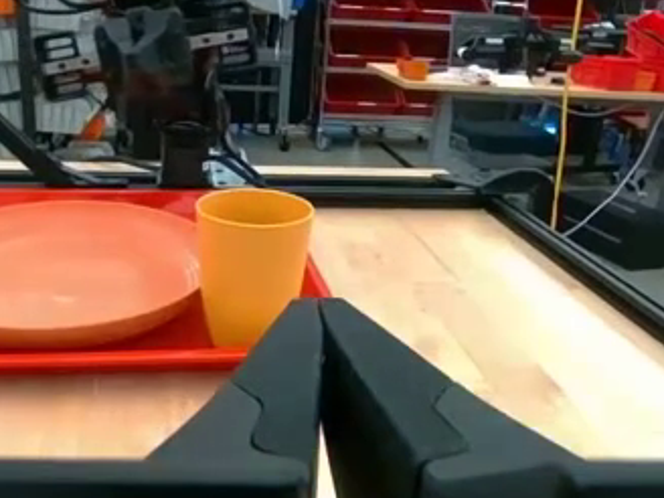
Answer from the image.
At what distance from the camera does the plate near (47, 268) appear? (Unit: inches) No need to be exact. 20 in.
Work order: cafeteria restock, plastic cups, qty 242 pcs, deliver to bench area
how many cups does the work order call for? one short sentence The work order calls for 242 cups.
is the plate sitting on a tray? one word Yes
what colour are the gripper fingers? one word Black
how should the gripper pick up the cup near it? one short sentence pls Grip it gently by the sides and keep it upright.
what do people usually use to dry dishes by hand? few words A dish towel
